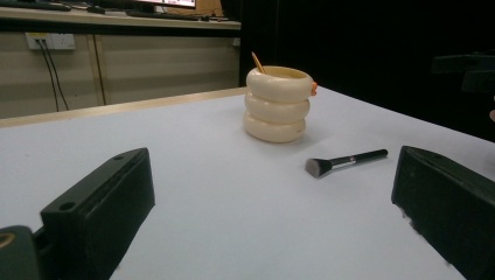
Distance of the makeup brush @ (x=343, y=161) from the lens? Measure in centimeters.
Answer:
Approximately 34.0 centimeters.
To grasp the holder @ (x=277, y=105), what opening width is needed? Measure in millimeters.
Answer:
Approximately 98 millimeters.
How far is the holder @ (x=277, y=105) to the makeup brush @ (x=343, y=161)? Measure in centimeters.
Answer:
Approximately 11.9 centimeters.
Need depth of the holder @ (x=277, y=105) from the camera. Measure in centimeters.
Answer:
Approximately 35.9 centimeters.
